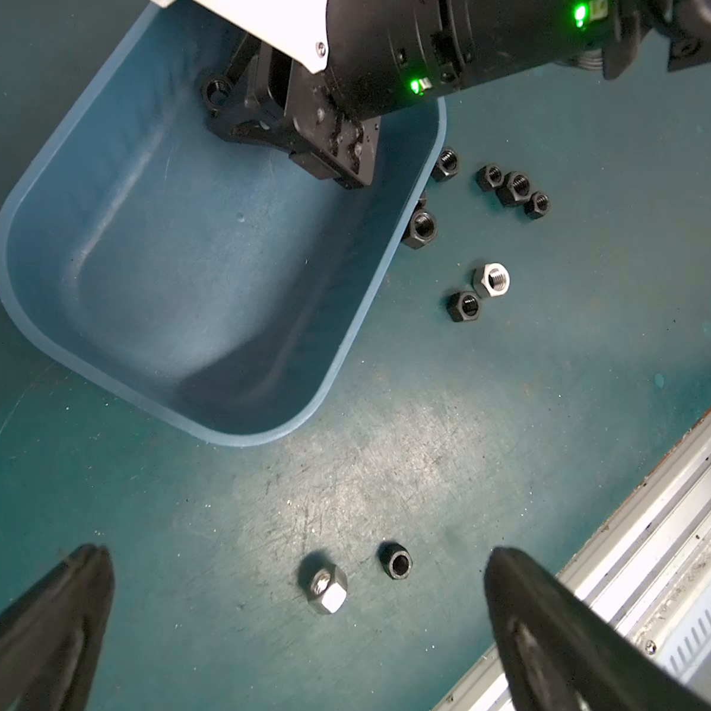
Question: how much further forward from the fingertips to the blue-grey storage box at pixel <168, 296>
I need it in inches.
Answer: 6.5 in

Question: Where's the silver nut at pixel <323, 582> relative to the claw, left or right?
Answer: Right

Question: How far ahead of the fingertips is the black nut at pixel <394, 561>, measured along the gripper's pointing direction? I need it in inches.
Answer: 4.7 in

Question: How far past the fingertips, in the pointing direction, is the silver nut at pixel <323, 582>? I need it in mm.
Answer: 98 mm

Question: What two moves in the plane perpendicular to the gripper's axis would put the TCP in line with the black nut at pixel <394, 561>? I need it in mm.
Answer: Right: 65 mm, then down: 159 mm

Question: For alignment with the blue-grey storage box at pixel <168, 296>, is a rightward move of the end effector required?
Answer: No

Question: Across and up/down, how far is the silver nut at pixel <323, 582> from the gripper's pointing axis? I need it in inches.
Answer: Right: 0.6 in, then down: 5.9 in

